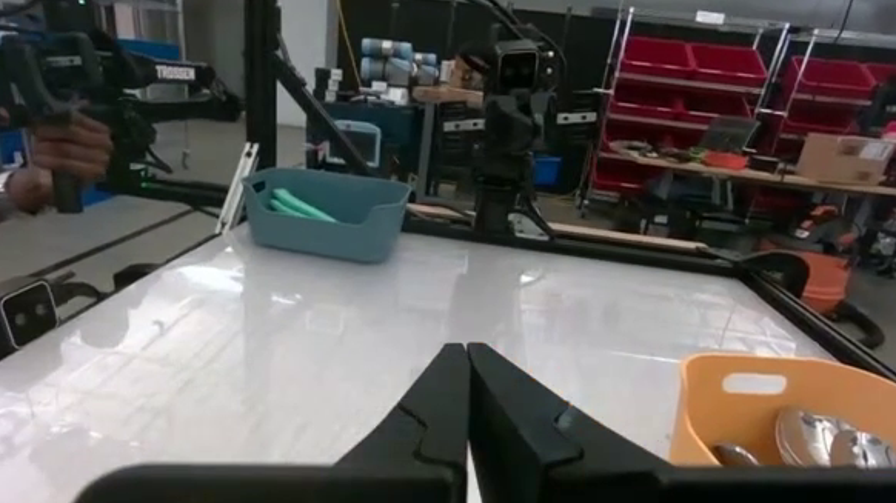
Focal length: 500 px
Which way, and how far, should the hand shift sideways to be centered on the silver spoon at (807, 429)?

Probably 23.6 centimetres to the right.

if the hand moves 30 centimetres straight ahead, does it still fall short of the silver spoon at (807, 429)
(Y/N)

N

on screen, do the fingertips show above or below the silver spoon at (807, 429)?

The fingertips appear above the silver spoon at (807, 429) in the camera image.

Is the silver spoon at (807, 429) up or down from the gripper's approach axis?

The gripper should go down.

